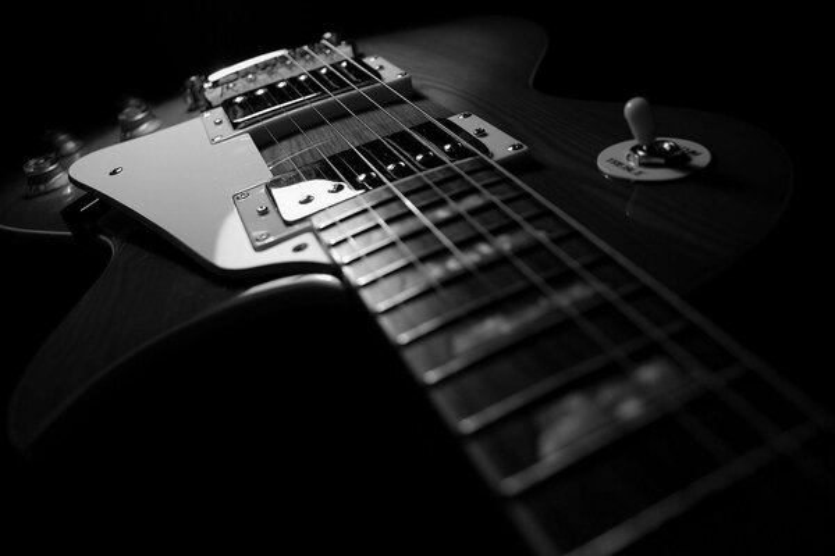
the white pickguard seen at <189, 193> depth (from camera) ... 28.5 cm
